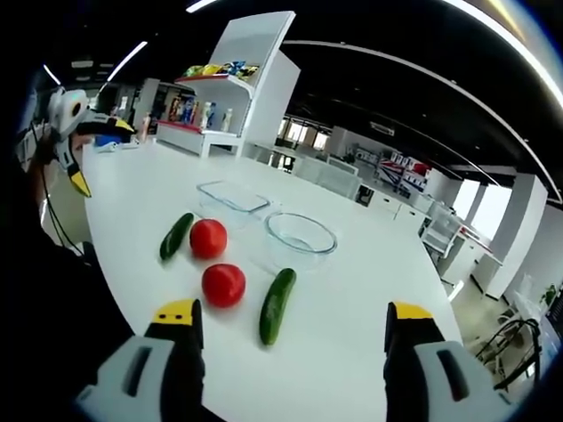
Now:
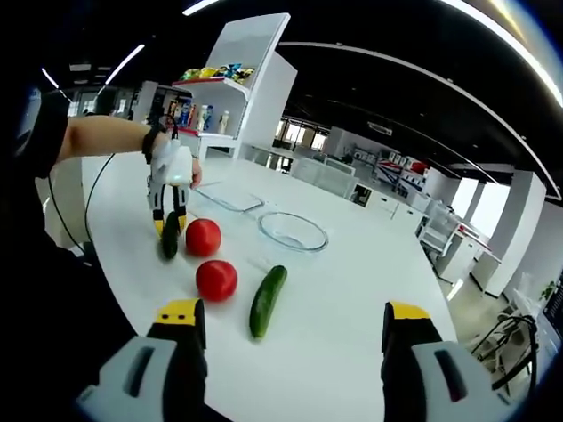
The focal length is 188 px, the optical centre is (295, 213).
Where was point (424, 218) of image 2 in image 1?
[426, 219]
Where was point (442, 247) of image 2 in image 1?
[444, 248]
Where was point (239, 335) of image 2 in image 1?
[249, 342]
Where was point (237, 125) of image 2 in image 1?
[241, 123]
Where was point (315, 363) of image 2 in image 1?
[326, 369]
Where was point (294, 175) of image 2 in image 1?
[298, 175]
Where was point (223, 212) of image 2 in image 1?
[229, 212]
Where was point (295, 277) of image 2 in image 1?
[304, 280]
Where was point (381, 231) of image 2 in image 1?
[385, 232]
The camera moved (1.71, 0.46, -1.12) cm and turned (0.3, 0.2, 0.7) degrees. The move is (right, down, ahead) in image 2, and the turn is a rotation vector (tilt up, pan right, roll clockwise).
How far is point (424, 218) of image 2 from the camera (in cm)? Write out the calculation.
Match in image 1: (426, 219)
Lens distortion: too large to triangulate
Depth: about 211.1 cm
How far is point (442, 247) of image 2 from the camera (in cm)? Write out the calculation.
Match in image 1: (444, 248)
Lens distortion: too large to triangulate
Depth: about 201.4 cm
